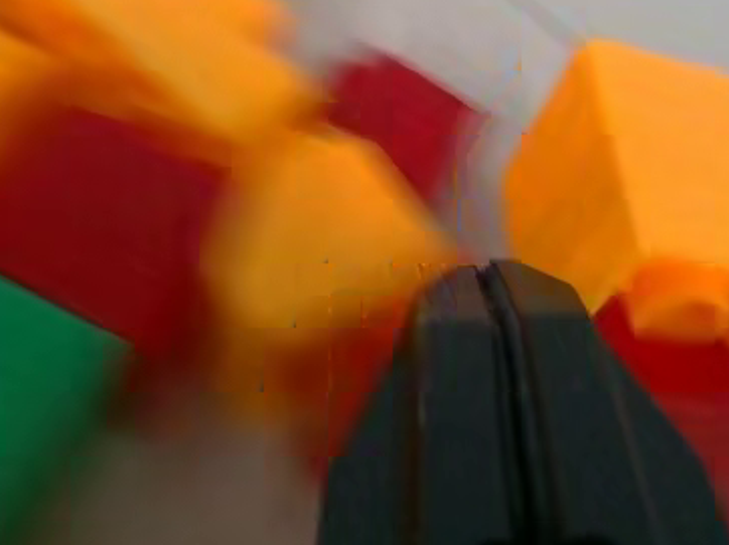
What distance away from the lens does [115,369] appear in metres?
0.10

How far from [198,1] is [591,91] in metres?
0.07

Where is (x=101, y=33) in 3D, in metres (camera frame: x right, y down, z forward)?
(-0.040, -0.037, 0.124)

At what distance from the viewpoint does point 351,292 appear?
0.10 meters

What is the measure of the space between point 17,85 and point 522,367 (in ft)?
0.29

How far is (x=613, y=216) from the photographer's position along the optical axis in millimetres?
110

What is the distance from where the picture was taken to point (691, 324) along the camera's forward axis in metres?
0.11

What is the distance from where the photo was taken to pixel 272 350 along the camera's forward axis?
10.5 centimetres

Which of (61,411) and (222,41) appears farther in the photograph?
(222,41)

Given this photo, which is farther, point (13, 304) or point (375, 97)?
point (375, 97)

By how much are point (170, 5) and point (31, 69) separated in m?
0.02

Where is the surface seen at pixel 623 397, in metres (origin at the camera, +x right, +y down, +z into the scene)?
(0.022, 0.011, 0.067)

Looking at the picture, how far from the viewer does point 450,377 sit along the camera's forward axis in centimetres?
6.8

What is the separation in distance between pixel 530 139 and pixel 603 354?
0.255ft

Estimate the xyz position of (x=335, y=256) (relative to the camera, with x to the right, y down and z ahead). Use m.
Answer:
(-0.004, -0.002, 0.108)

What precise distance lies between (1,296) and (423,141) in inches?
2.70

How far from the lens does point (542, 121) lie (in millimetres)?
137

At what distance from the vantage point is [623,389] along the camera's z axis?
68mm

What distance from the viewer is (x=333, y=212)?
0.11 m

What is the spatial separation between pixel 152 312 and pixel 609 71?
79 mm
